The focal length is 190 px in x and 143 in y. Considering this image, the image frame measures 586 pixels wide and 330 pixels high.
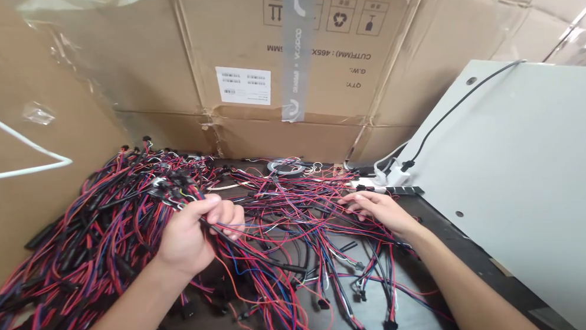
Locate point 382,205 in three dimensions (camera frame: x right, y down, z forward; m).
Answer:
(0.156, 0.094, 0.315)

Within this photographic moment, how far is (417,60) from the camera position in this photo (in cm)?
33.9

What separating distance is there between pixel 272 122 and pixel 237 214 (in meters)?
0.284

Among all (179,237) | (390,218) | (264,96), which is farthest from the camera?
(264,96)

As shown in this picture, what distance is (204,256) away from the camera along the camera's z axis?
0.703ft

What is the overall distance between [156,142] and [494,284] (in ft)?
2.578

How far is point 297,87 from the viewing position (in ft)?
1.200

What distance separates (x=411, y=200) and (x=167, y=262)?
1.595 ft

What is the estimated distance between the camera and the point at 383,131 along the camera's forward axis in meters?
0.454

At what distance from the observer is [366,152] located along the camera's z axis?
1.664ft

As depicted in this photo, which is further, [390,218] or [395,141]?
[395,141]

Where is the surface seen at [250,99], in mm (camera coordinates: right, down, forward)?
(-87, -182, 388)

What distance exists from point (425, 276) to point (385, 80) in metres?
0.466

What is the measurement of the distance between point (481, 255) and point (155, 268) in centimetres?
50.1

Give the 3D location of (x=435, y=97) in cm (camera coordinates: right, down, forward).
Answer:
(31.8, -20.0, 40.5)

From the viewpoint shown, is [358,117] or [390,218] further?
[358,117]

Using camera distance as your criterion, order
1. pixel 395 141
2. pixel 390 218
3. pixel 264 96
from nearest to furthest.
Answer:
pixel 390 218
pixel 264 96
pixel 395 141

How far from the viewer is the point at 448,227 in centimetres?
37.6

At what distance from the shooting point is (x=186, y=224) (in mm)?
191

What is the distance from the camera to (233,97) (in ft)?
1.261

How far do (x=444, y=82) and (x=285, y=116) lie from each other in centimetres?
34.7

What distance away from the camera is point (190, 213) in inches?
7.62

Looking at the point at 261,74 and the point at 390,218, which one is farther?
the point at 261,74
